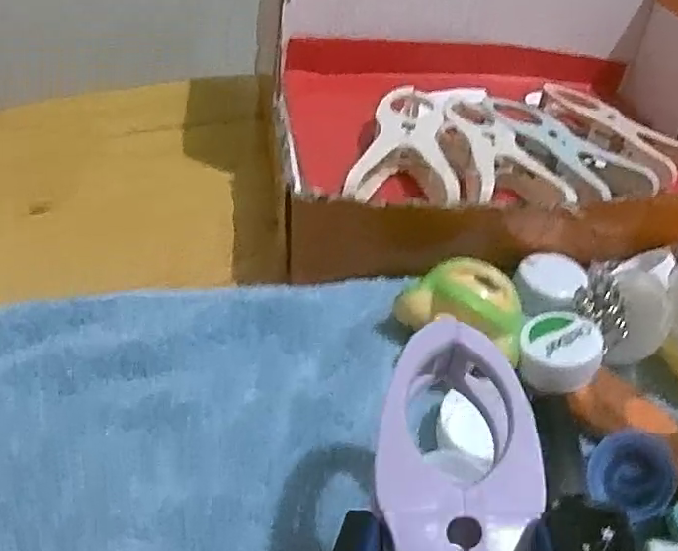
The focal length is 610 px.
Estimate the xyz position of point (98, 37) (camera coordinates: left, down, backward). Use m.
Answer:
(0.538, -0.526, -1.186)

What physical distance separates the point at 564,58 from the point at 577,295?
0.846ft

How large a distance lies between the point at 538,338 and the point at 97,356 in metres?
0.16

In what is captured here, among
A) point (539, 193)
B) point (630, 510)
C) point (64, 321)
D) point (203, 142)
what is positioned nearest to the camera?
point (630, 510)

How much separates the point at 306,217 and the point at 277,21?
0.12m

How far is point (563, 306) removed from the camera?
0.23 m

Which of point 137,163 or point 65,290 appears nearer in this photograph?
point 65,290

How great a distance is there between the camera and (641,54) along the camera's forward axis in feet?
1.29

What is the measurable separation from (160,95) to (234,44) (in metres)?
0.95

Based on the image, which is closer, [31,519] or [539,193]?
[31,519]

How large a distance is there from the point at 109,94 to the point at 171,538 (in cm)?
31.7

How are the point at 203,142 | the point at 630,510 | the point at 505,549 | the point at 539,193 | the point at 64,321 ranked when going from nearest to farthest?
the point at 505,549 → the point at 630,510 → the point at 64,321 → the point at 539,193 → the point at 203,142

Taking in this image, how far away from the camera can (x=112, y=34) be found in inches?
46.83

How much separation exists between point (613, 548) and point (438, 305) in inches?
3.84

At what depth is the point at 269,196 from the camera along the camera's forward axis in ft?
0.98

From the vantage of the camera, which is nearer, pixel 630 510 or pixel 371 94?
pixel 630 510

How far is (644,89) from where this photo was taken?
1.286ft

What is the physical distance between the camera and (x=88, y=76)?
124.4cm

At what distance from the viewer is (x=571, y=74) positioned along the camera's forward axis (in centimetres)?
41.4

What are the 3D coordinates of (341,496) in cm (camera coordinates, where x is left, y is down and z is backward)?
(0.1, 6.6, -17.6)

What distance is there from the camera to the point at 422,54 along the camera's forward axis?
0.39 meters

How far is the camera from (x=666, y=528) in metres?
0.15

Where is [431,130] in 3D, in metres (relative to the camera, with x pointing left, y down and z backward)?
(-0.044, -0.073, -0.299)
